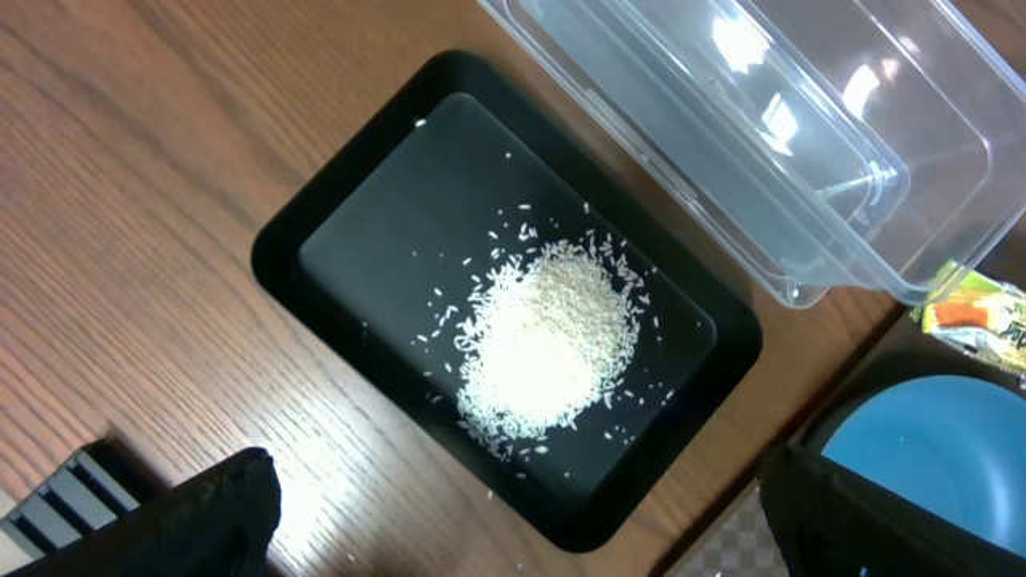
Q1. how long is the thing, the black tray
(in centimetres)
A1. roughly 28.7 cm

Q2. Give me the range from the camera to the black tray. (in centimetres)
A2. roughly 34.8 cm

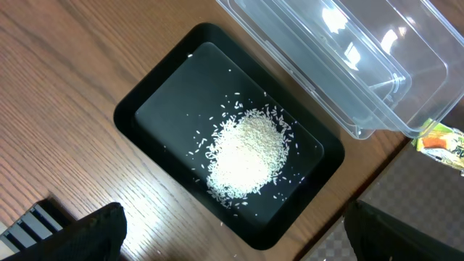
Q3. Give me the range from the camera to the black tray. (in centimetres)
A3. roughly 34.8 cm

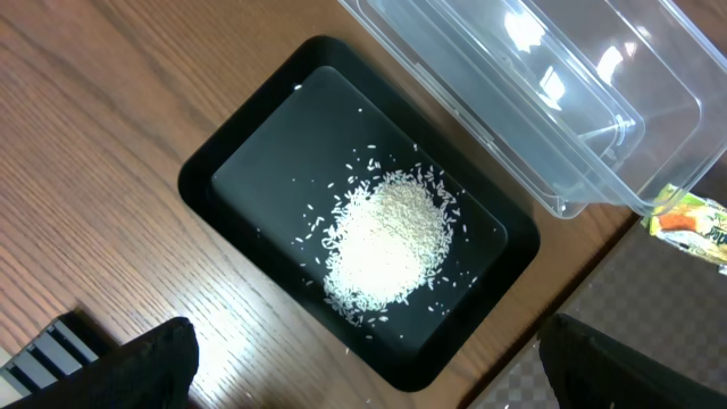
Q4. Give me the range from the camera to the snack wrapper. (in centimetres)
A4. roughly 35.9 cm

